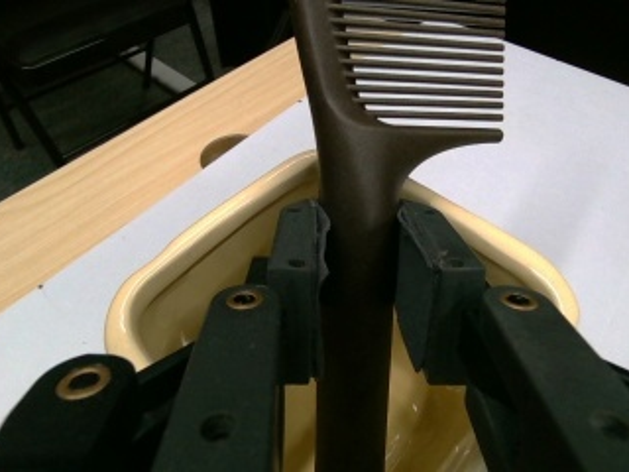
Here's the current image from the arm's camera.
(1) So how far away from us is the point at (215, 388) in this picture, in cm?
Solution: It's roughly 5.6 centimeters from the lens.
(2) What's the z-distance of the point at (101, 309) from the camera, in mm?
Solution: About 213 millimeters.
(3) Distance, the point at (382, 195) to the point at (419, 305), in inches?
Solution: About 1.1 inches apart.
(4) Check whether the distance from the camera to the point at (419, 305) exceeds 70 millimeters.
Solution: Yes
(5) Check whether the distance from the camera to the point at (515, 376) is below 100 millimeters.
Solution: Yes
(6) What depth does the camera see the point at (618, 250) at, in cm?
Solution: 23.3 centimeters from the camera.
